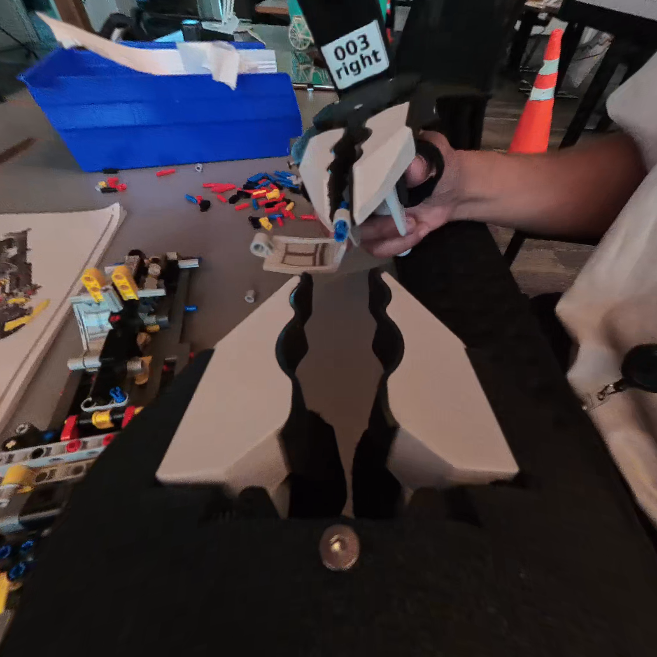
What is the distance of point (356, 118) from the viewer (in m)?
0.20

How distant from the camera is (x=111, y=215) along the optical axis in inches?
13.92

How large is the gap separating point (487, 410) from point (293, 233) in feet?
1.00

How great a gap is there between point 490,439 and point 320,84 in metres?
0.89

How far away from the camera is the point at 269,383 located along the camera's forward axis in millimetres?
85

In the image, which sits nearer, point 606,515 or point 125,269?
point 606,515

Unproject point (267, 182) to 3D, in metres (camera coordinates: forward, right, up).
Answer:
(0.412, -0.075, 0.183)

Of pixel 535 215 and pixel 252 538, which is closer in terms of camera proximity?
pixel 252 538

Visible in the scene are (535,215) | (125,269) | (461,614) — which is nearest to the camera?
(461,614)

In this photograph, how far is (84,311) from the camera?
8.69 inches

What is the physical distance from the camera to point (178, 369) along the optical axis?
224mm

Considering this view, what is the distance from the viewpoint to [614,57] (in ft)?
1.63

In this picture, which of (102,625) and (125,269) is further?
(125,269)

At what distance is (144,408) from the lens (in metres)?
0.08

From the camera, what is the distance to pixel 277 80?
0.39 meters

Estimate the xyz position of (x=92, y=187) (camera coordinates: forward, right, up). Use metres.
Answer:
(0.404, -0.280, 0.170)

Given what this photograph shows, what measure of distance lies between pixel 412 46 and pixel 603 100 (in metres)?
2.28

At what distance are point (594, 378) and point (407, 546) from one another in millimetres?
282

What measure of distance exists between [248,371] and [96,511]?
1.57 inches

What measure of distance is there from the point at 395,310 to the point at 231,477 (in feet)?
0.23

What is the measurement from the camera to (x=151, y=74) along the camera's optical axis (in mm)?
366

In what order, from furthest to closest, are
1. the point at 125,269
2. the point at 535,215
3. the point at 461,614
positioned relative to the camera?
the point at 535,215, the point at 125,269, the point at 461,614

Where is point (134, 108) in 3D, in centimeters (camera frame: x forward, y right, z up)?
(38.3, -22.2, 25.4)
